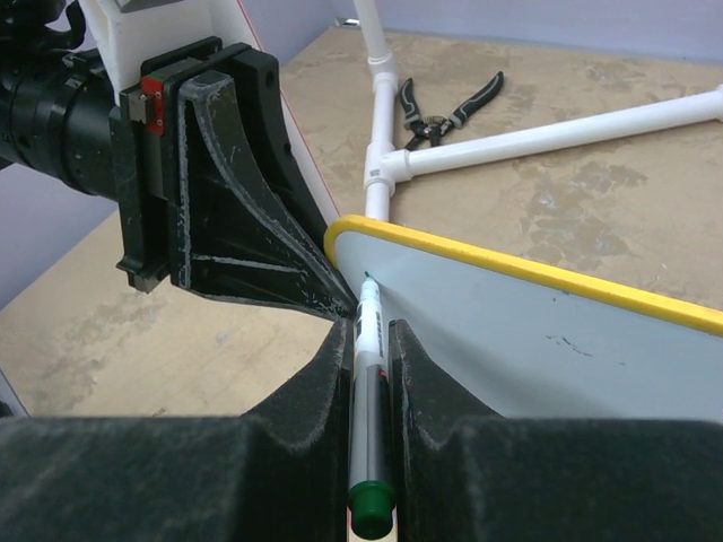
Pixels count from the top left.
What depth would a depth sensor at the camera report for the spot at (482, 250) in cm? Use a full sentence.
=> The distance between the lens and the spot at (482, 250) is 17.0 centimeters.
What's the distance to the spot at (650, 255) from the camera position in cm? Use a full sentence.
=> The camera sees the spot at (650, 255) at a depth of 38.9 centimeters.
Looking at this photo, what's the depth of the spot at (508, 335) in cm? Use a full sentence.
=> The estimated depth of the spot at (508, 335) from the camera is 17.9 centimeters.
